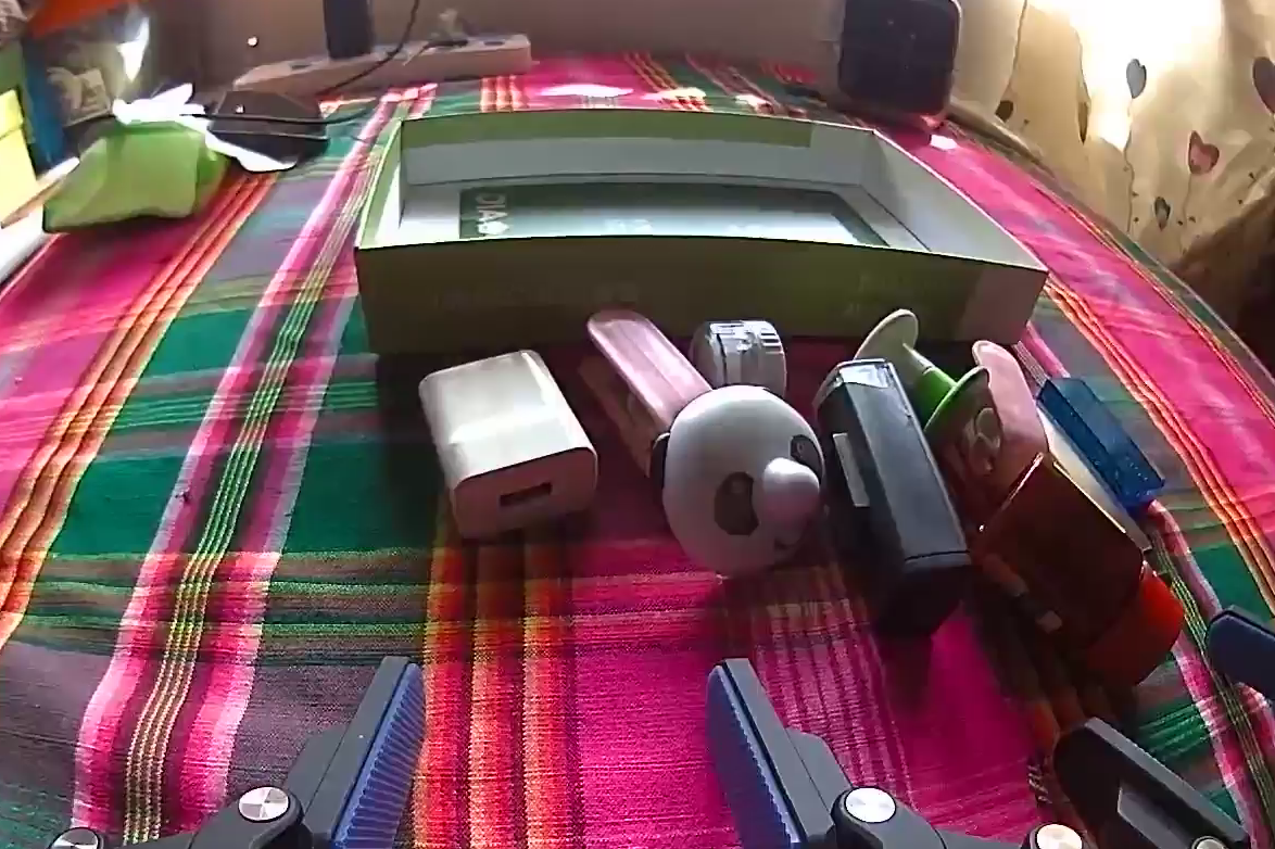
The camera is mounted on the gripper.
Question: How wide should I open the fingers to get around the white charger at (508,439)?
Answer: 3.1 cm

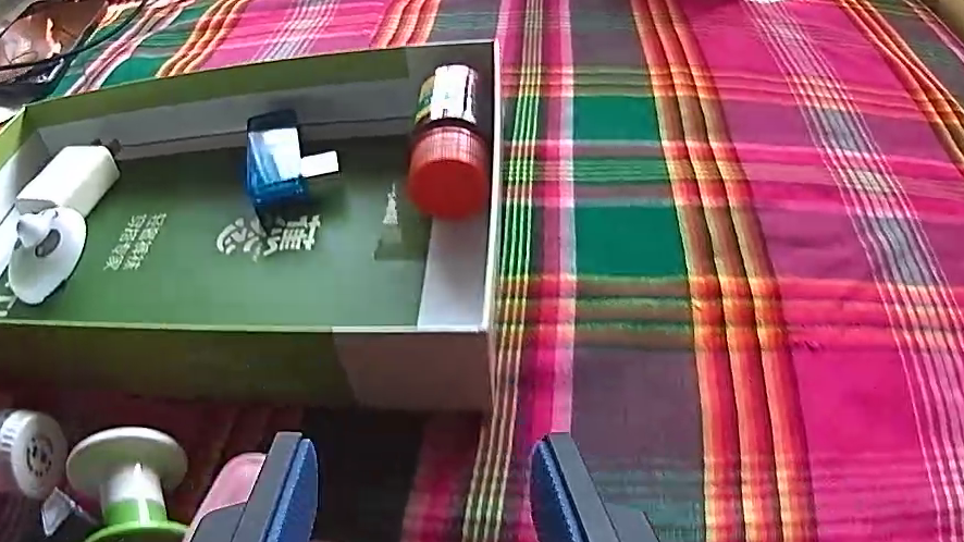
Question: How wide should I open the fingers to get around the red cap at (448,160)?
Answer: 2.6 cm

